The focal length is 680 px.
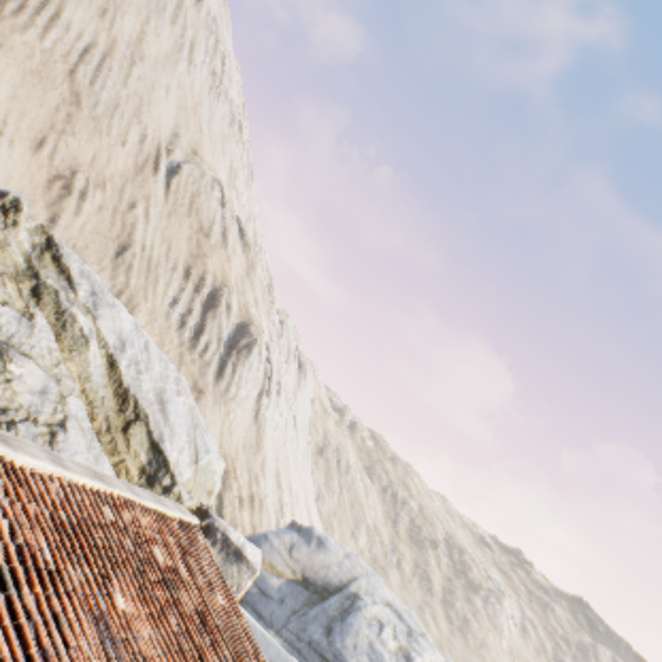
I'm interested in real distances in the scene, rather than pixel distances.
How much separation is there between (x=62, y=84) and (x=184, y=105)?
63.0ft

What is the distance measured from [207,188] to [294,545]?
3931 cm

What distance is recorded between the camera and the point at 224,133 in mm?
72804

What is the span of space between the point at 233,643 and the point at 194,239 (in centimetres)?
4439

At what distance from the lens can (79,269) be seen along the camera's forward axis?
18.4 m

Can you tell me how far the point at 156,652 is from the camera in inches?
263

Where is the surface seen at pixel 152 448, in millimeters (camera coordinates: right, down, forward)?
(-4741, 3069, 17695)

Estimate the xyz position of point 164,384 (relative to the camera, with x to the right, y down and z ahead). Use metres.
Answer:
(-4.90, 1.55, 19.73)

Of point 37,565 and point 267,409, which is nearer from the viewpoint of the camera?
point 37,565

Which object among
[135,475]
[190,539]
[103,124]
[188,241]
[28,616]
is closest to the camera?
[28,616]

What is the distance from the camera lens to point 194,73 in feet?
218

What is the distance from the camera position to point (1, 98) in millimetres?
37202

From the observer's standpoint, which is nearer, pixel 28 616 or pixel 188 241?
pixel 28 616

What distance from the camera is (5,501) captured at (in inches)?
213

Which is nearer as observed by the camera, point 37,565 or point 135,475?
point 37,565

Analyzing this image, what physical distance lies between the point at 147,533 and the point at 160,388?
11.1 meters

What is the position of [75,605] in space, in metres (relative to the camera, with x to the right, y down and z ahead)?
(-2.13, 2.27, 5.56)

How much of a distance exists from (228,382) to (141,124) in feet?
70.4

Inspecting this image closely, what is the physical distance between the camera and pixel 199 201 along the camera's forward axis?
179 feet

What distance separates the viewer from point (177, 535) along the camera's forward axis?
1008cm

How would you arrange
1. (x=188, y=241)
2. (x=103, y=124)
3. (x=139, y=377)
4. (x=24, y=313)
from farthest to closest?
1. (x=188, y=241)
2. (x=103, y=124)
3. (x=139, y=377)
4. (x=24, y=313)

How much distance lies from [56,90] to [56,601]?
44.2 metres

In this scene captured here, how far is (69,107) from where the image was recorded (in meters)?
43.5
